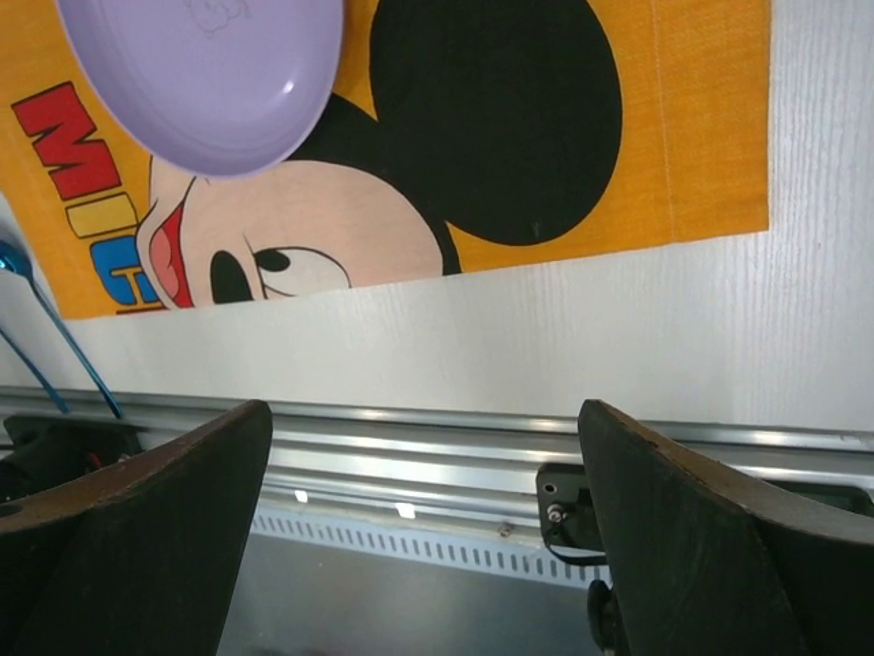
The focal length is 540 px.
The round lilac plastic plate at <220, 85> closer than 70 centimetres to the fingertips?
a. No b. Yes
b
